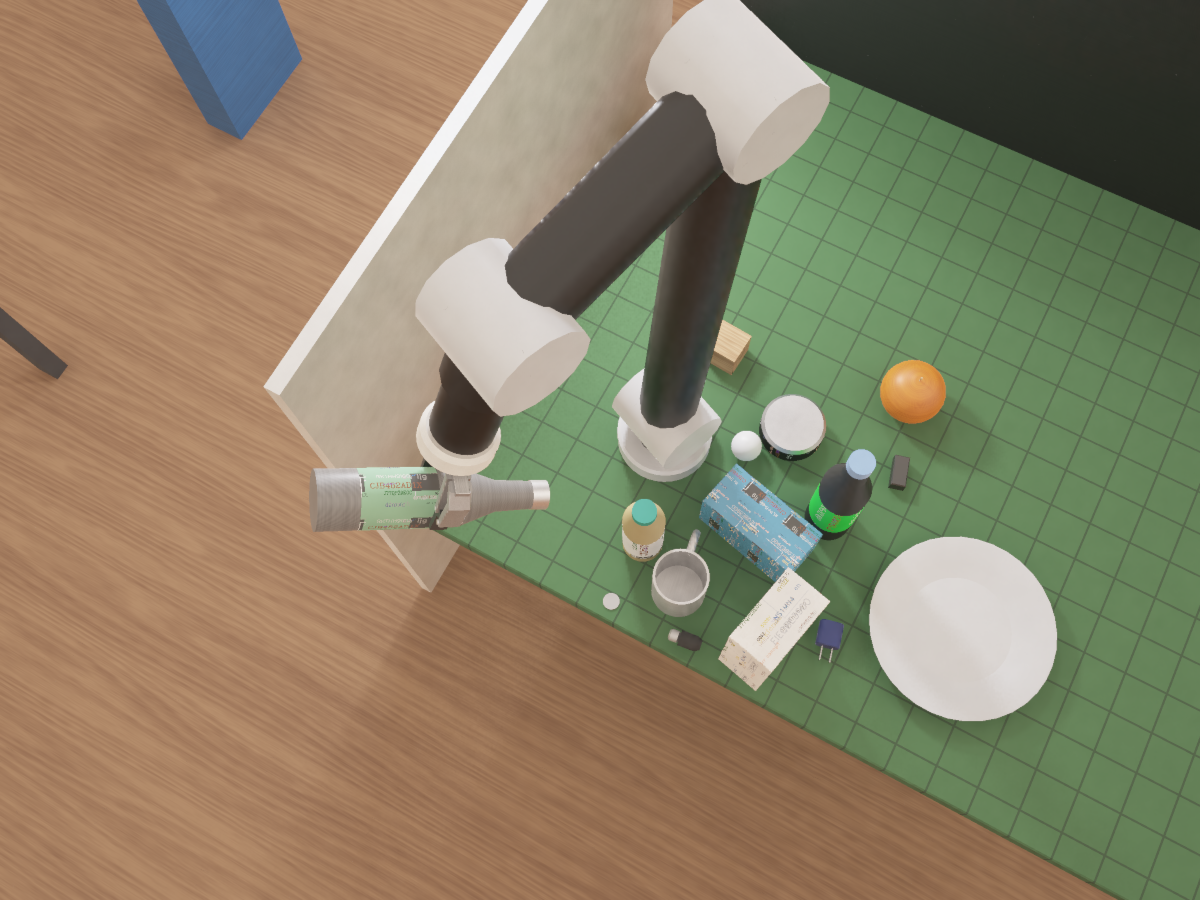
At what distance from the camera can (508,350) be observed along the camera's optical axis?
33.29 inches

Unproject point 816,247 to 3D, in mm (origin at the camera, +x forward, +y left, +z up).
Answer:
(1622, -306, 287)

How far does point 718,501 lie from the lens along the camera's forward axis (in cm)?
141.9

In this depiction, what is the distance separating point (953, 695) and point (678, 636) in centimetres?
34.3

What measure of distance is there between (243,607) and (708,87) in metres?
1.585

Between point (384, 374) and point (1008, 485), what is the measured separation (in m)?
0.819

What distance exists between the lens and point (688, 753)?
2017mm

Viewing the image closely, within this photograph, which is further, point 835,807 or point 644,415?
point 835,807

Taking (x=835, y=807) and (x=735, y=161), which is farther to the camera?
(x=835, y=807)

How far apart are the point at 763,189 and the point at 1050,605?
694mm

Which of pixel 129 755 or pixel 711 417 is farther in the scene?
pixel 129 755

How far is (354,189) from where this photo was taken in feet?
7.884

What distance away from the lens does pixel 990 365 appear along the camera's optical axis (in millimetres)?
1558

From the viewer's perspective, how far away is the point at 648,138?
33.24 inches

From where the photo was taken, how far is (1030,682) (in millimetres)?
1400

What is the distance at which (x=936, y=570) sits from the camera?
1459mm

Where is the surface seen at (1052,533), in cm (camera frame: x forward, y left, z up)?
(148.0, -58.4, -10.8)
